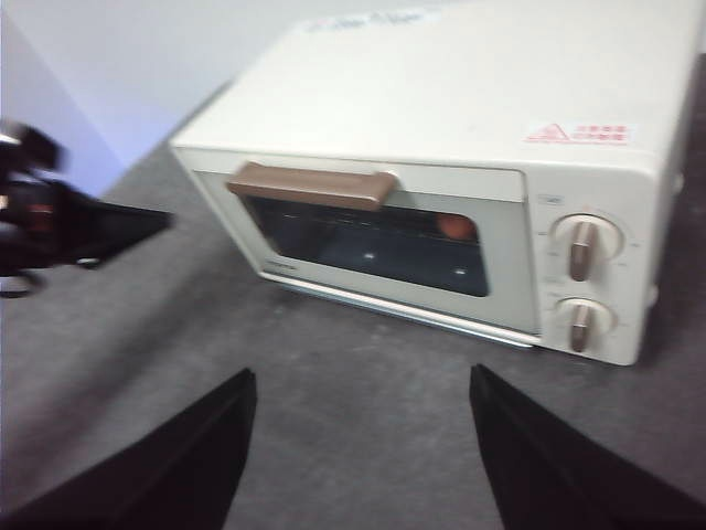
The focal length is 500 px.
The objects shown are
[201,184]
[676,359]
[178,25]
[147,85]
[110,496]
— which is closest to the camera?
[110,496]

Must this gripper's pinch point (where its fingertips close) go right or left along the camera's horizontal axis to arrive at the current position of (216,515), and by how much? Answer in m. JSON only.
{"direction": "left", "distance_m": 0.029}

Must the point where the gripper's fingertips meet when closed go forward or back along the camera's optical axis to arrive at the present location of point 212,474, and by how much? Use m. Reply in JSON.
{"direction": "back", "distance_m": 0.029}

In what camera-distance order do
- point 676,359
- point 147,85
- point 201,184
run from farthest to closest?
1. point 147,85
2. point 201,184
3. point 676,359

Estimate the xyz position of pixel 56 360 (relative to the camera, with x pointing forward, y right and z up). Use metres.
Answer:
(0.579, -0.353, -0.112)

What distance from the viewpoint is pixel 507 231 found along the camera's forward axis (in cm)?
30.7

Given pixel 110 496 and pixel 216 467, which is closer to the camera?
pixel 110 496

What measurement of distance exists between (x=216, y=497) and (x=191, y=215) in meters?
0.656

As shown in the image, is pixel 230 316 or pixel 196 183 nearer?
pixel 196 183

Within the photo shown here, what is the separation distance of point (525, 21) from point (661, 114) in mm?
150

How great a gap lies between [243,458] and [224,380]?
396 mm

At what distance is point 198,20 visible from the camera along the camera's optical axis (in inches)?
32.81

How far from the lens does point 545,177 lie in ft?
0.856

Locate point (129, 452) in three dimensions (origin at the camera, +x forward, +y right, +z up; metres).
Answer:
(0.083, -0.039, -0.031)

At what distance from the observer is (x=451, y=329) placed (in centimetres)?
43.2

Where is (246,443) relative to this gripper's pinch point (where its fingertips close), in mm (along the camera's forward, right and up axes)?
(-9, -27, -11)

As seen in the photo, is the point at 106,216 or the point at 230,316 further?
the point at 230,316

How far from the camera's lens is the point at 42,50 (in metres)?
1.022

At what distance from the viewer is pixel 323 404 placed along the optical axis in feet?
1.428

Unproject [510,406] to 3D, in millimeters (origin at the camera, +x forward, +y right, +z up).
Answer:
(97, 29, -28)

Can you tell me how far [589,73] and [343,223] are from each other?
0.313 m

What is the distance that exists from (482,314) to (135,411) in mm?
351

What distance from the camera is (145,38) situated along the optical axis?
90.3 centimetres

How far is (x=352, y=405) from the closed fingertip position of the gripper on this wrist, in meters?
0.316

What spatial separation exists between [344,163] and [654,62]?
189mm

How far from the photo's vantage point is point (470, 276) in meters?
0.389

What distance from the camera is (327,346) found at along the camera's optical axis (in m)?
0.478
